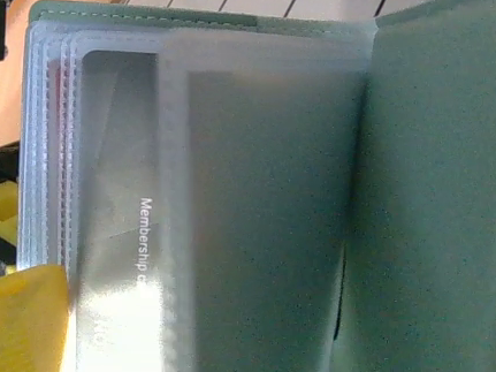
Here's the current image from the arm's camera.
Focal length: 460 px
what's the in-plane offset to the silvery card @ (115,229) from the tool tip's line
left: 1.7 cm, up: 1.7 cm
Tell me how far into the scene the silvery card @ (115,229) sits, measured from the camera.
around 8.4 cm
